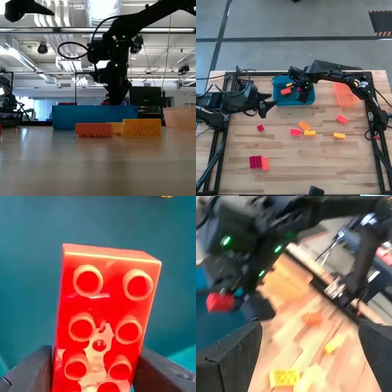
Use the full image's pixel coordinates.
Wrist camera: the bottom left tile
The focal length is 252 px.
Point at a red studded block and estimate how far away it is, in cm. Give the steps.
Position in the image: (106, 325)
Opposite edges: (57, 327), (143, 334)
Size in pixels = √((143 − 57)² + (334 − 327)²) = 86 px
Physical size ≈ 3.1 cm
Distance from the camera = focal length × physical size / size in pixels = 252 × 3.1 / 86 = 9.1 cm
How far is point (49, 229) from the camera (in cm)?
15.4
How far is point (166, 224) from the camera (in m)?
0.159
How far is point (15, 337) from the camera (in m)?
0.168
